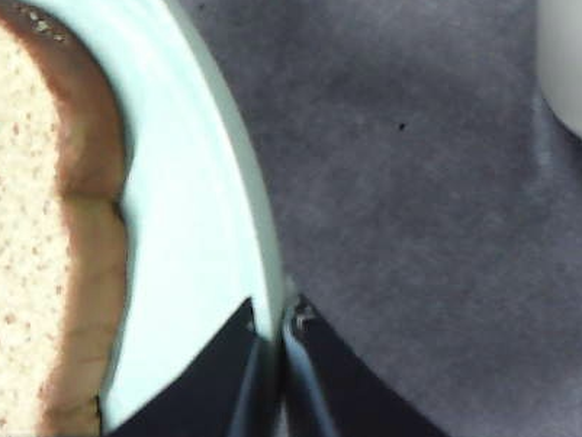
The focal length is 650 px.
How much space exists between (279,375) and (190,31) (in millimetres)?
63

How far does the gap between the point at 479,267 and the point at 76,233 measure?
0.640 ft

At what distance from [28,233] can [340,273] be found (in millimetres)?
181

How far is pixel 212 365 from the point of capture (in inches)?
3.95

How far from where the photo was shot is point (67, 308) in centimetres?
15.1

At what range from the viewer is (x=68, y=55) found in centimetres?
15.1

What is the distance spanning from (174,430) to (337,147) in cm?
26.2

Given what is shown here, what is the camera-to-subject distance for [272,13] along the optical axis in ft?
1.218

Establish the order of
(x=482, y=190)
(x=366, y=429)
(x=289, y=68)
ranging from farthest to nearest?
(x=289, y=68)
(x=482, y=190)
(x=366, y=429)

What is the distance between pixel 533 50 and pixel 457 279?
0.383 ft

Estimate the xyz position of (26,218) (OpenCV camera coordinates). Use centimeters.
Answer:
(-6.3, 0.0, 15.4)

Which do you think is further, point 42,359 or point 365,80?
point 365,80

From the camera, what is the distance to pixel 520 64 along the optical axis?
12.34 inches

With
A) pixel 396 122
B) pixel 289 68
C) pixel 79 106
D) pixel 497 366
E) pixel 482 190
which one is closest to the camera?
pixel 79 106

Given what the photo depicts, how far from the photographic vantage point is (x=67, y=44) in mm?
153

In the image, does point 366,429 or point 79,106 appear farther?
point 79,106

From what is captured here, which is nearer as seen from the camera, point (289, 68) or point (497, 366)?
point (497, 366)

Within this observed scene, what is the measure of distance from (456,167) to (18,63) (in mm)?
214

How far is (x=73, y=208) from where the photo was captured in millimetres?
150

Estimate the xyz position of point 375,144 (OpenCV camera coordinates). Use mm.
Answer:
(42, -37, 328)

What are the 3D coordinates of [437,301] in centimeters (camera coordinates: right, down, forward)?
(6.5, 3.7, 29.4)

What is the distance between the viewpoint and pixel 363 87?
339 millimetres

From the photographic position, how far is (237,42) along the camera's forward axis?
373 mm
